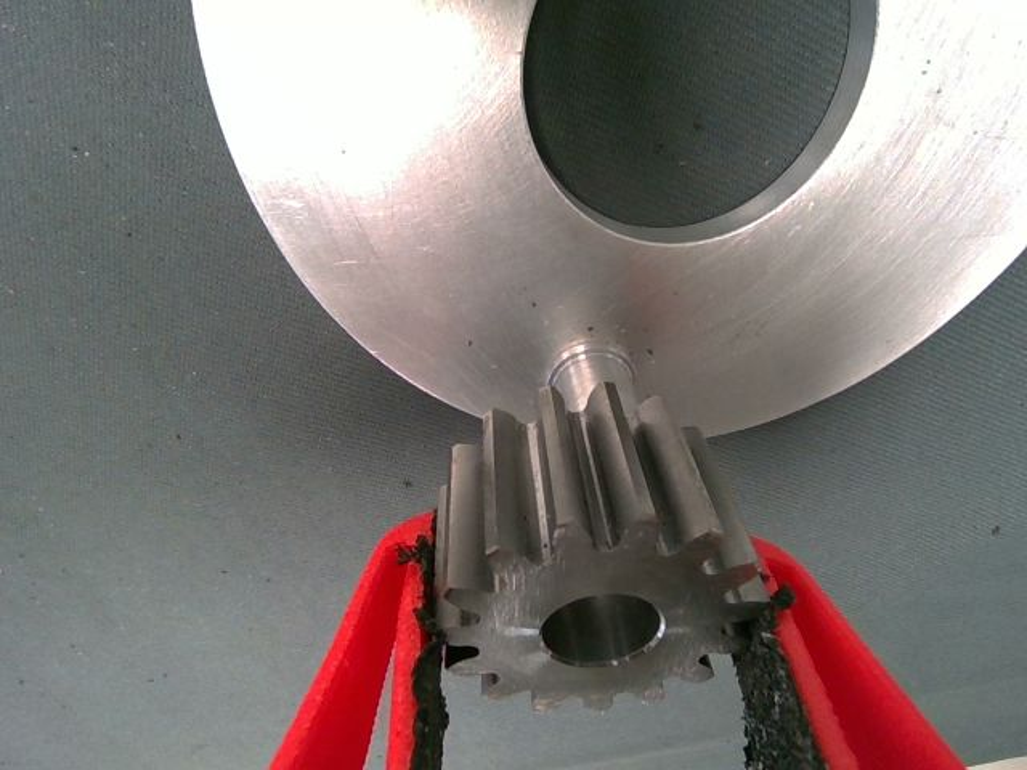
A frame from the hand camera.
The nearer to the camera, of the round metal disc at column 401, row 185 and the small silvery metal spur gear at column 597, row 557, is the small silvery metal spur gear.
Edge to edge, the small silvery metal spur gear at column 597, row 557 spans 3.7 centimeters.
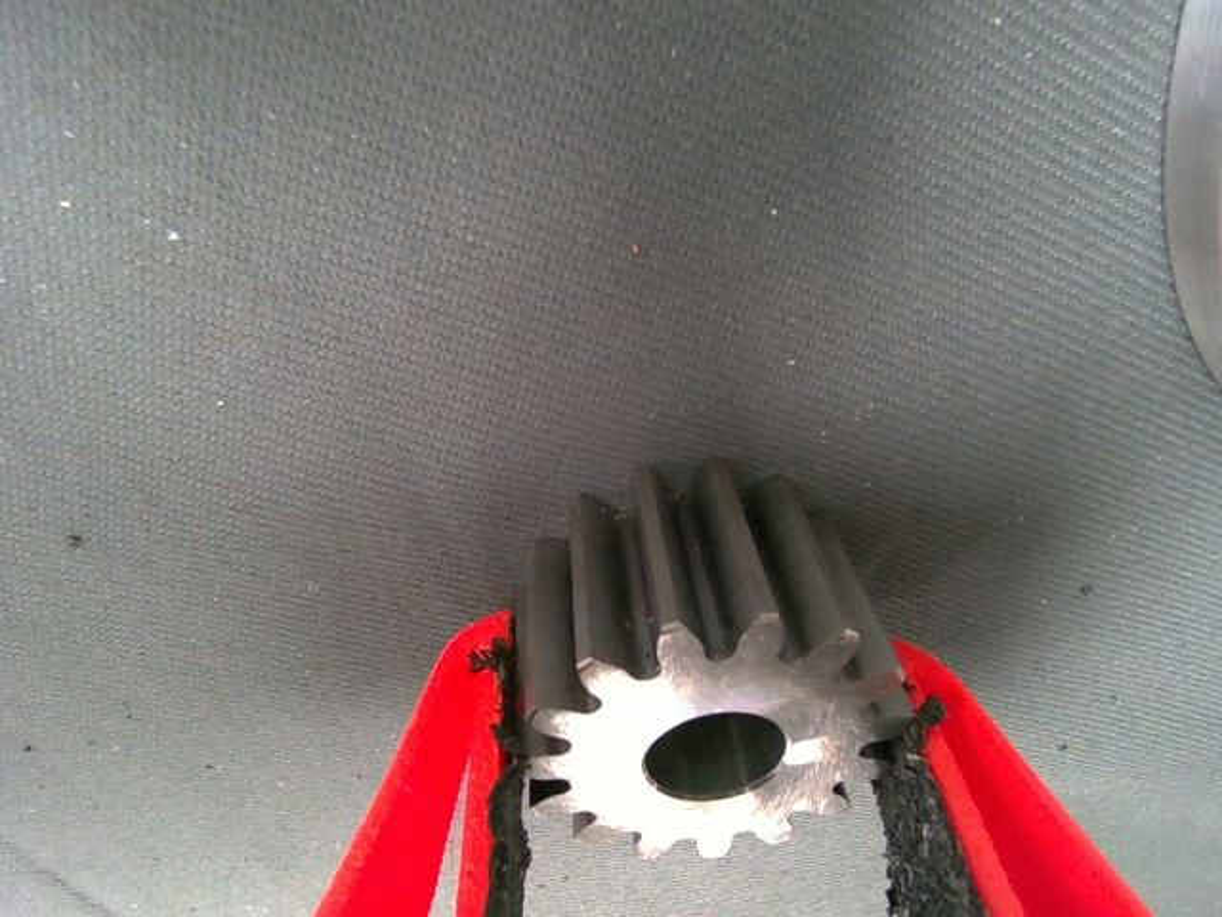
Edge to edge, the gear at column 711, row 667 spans 3.8 centimeters.
